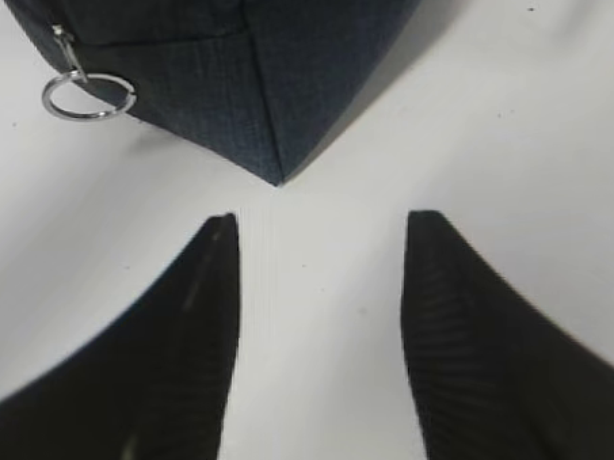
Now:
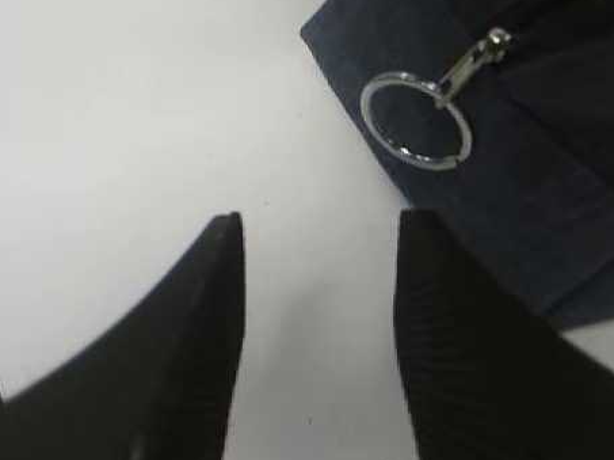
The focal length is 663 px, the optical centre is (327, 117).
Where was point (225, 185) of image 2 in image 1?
[25, 143]
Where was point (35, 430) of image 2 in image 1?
on the gripper
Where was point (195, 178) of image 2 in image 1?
[1, 146]
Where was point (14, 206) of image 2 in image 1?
out of view
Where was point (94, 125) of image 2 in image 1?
out of view
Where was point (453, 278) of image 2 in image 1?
on the gripper
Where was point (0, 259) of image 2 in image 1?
out of view
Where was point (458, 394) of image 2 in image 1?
on the gripper
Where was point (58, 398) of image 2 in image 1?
on the gripper
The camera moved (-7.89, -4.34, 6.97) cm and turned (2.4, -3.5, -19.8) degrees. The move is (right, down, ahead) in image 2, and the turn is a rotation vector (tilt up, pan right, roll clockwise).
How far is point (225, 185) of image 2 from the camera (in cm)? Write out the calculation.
In image 1: (25, 143)
Lens distortion: small
Without the rotation = (25, 143) rotated by (-2.4, 3.5, 19.8) degrees = (76, 75)
Shift in x = 76 − 225 = -149 px
Pixels from centre = 76 − 327 = -251 px
Depth = (focal length × move right − pixels from centre × move ahead) ÷ shift = (663 × (-7.89) − (-251) × 6.97) ÷ (-149) = (-5231.07 − (-1749.47)) ÷ (-149) = -3481.6 ÷ (-149) = 23.4 cm
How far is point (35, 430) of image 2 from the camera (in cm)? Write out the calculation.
In image 1: it moves with the camera, so can't triangulate
Estimated depth ≈ 6.1 cm
